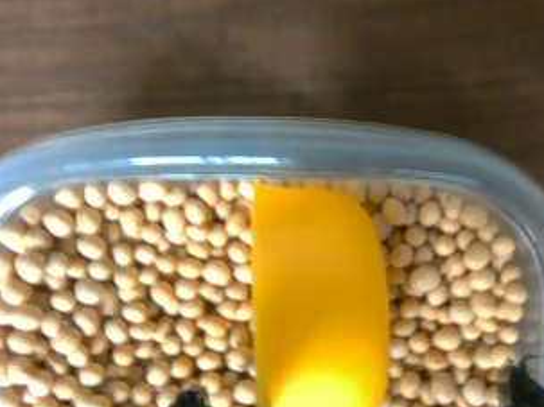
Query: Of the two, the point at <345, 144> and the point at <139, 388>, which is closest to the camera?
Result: The point at <345, 144>.
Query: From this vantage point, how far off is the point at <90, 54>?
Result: 206 millimeters.
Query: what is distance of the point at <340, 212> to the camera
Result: 144 millimeters.
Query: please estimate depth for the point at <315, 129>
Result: 130 millimeters.
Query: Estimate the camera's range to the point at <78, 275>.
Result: 158 millimeters.
